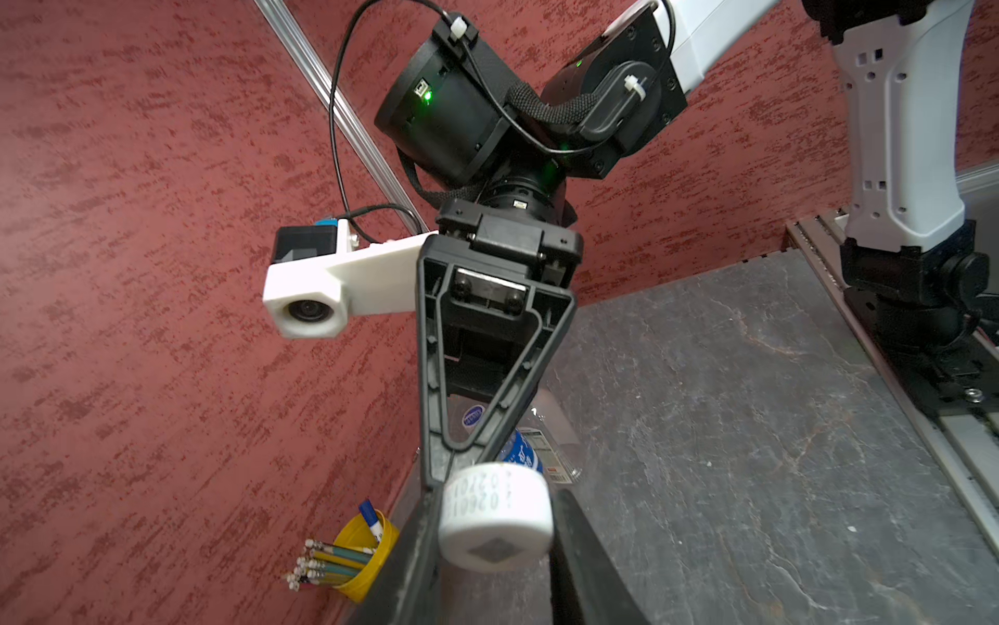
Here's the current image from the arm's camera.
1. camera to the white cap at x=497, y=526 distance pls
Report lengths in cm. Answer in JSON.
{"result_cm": 8}
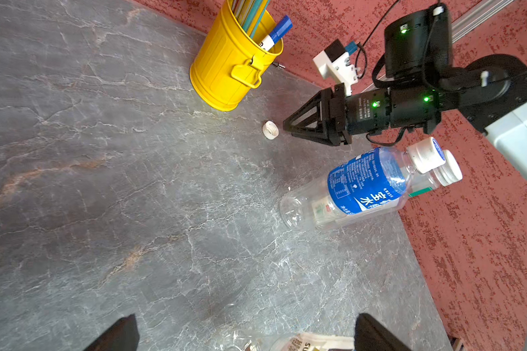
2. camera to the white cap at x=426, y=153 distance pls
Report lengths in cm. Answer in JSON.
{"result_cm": 23}
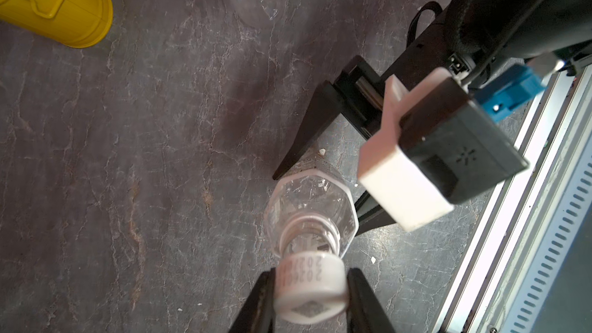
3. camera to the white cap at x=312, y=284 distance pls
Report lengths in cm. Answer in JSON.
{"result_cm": 8}
